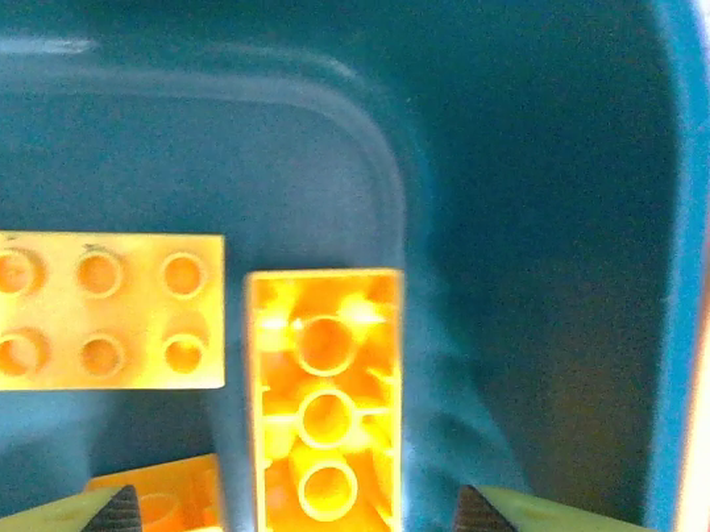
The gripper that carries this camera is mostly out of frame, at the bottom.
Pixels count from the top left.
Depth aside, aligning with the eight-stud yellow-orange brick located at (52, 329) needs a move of 5 cm left and 3 cm up.
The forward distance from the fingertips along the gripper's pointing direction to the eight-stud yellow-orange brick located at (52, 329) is 2 cm.
